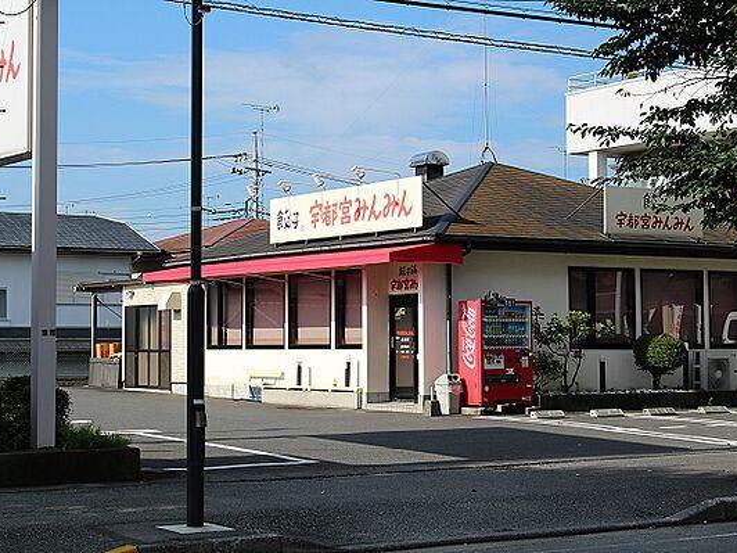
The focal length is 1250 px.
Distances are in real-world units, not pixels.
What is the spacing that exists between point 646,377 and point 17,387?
56.4 ft

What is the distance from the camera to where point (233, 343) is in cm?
3170

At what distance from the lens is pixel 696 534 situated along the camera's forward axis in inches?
483

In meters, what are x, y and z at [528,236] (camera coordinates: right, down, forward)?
(3.38, -0.85, 26.42)

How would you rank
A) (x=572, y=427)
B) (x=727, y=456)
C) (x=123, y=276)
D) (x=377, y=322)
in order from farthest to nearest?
(x=123, y=276) > (x=377, y=322) > (x=572, y=427) > (x=727, y=456)

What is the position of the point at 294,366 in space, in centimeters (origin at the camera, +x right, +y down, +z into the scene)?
(-174, 211, 2918)

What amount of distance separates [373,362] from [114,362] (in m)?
12.7

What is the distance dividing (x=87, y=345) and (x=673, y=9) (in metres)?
32.9

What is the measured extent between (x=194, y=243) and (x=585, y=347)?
59.1 ft

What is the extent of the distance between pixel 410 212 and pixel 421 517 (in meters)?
13.9

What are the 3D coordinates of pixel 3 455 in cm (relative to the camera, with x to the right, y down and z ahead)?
(-406, 199, 1381)

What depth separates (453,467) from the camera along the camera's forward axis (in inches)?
662

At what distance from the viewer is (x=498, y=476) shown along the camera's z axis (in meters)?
16.0

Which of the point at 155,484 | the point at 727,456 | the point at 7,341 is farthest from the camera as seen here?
the point at 7,341

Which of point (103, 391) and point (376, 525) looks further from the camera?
point (103, 391)

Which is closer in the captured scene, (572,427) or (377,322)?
(572,427)

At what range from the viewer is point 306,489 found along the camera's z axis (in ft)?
46.9

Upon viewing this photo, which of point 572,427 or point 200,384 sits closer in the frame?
point 200,384

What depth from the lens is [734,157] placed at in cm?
1381

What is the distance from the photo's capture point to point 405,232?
86.3 ft

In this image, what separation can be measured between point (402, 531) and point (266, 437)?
909cm

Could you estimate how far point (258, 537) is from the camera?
10487 millimetres

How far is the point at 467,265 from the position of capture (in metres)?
26.4
